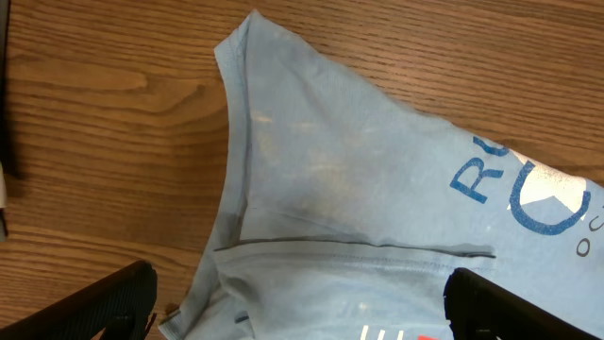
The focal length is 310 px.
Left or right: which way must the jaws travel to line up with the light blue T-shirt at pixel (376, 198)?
Right.

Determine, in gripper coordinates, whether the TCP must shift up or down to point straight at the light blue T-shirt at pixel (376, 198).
Down.

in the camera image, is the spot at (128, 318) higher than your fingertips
No.

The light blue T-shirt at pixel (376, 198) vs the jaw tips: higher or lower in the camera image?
Higher.

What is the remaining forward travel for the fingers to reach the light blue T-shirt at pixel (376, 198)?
114 mm.

